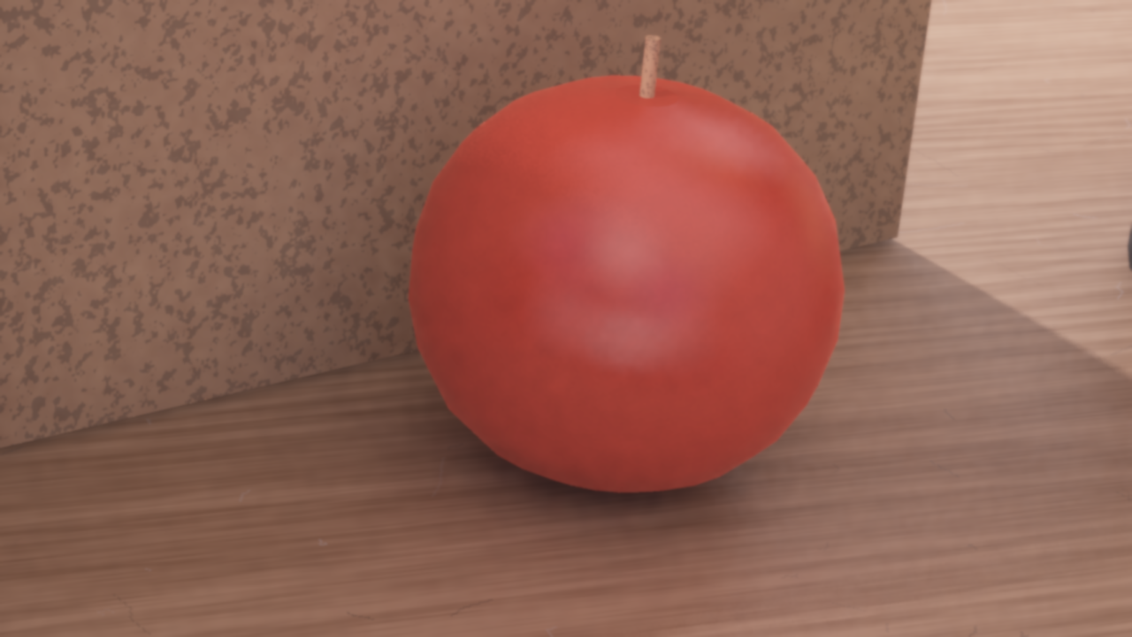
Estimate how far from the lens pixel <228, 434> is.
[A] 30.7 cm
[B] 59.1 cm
B
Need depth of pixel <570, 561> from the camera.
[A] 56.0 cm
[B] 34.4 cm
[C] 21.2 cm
A
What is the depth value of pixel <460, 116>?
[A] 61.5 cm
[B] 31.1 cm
A
